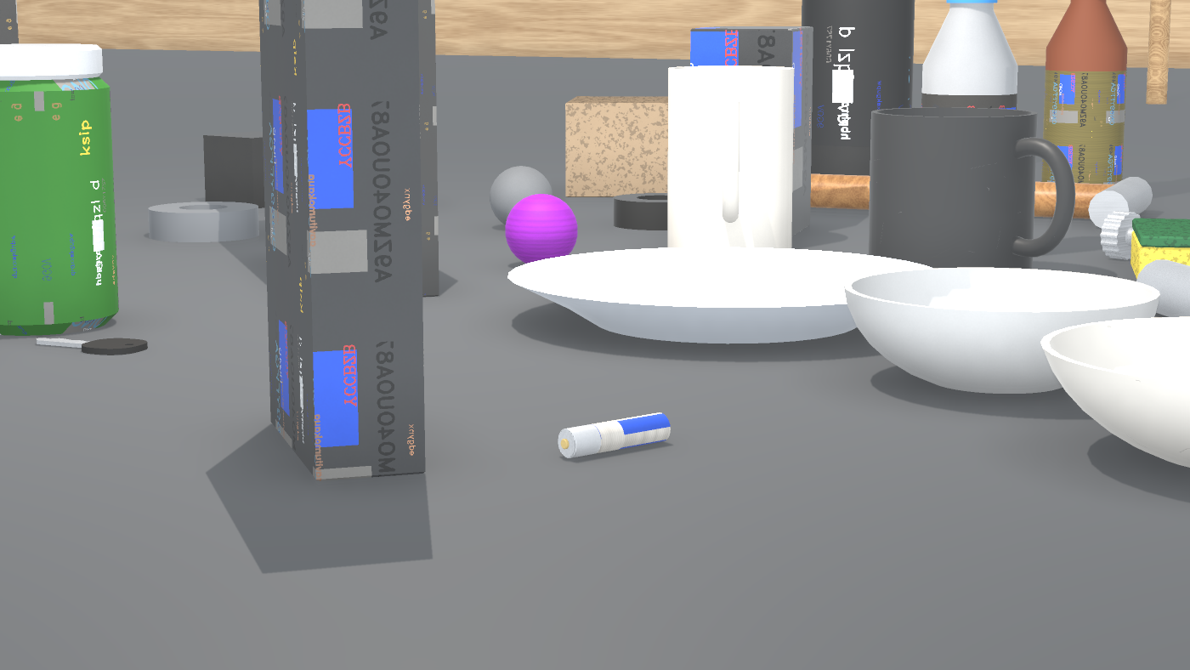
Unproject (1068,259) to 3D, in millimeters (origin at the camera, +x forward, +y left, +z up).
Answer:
(1243, -285, 45)

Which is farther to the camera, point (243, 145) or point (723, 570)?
point (243, 145)

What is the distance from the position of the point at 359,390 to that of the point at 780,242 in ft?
2.054

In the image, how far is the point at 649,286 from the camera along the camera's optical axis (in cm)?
107.7

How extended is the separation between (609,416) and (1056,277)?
233 millimetres

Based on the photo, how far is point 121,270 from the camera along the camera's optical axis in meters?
1.201

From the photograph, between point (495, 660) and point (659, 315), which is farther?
point (659, 315)

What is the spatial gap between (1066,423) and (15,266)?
1.610ft

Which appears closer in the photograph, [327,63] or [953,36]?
[327,63]

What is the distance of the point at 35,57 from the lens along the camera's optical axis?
95.5cm

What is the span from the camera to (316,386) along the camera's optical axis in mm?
683

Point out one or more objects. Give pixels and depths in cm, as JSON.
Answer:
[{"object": "ball", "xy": [541, 228], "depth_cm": 119.1}]

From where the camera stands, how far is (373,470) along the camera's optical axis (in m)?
0.694

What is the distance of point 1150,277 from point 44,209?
53.7 centimetres

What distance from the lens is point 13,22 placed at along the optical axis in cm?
130.7

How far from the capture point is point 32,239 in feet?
3.167

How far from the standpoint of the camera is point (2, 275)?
0.968 m

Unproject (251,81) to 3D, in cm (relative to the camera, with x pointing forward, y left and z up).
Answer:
(360.9, 60.1, 44.3)
